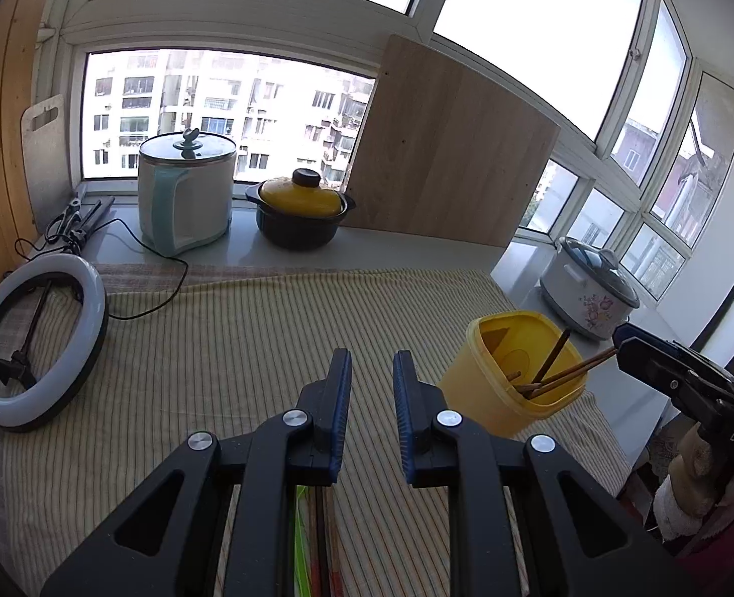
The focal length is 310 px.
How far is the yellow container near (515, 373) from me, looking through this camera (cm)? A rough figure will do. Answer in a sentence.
The yellow container near (515, 373) lies at roughly 34 cm from the camera.
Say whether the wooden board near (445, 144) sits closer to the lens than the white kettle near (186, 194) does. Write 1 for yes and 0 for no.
0
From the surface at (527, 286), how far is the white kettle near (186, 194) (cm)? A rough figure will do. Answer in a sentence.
Taking depth into account, the surface at (527, 286) and the white kettle near (186, 194) are 76 cm apart.
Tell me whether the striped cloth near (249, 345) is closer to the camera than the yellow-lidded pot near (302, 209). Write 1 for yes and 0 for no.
1
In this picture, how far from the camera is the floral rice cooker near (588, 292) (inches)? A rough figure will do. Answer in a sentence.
The camera is separated from the floral rice cooker near (588, 292) by 22 in.
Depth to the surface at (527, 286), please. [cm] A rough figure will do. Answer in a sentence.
From where the picture was taken, the surface at (527, 286) is about 72 cm away.
